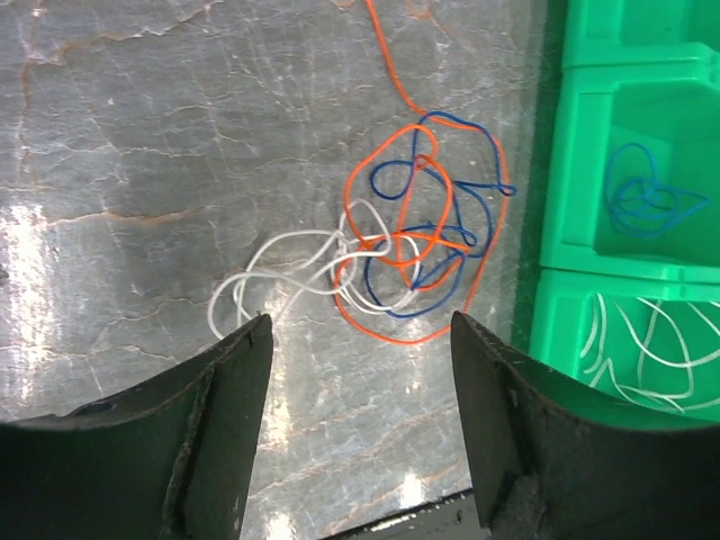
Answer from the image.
**How far forward, along the gripper's axis, is the green tray near [611, 33] from the tips of the jaws (millimeters)? Return JSON.**
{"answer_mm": 185}

**Determine the left-right offset of the green tray near [611, 33] from the fingertips. Give it in millimeters. Return JSON. Count right as positive.**
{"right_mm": 145}

